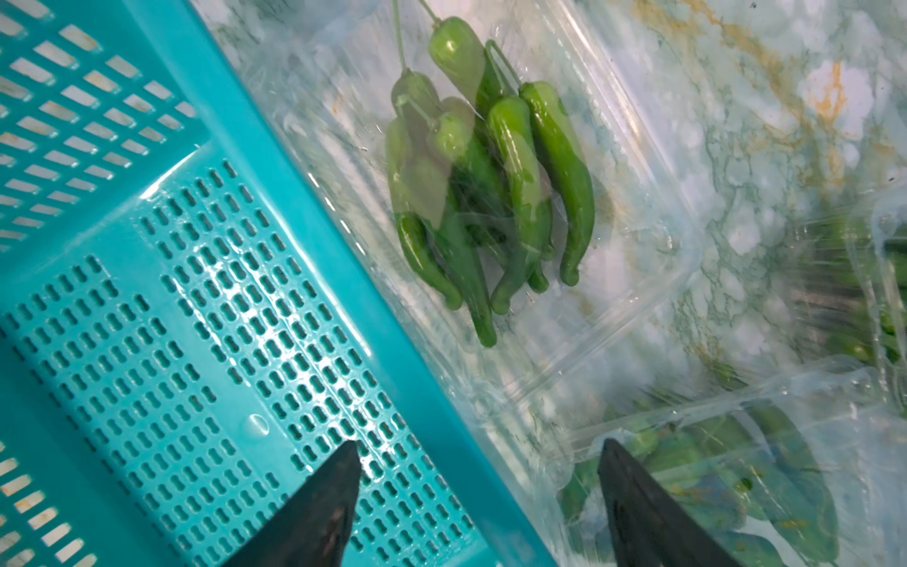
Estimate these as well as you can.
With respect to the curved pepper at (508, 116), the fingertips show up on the left side of the frame.
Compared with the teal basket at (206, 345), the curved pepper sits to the right in the photo.
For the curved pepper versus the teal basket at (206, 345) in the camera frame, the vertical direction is up.
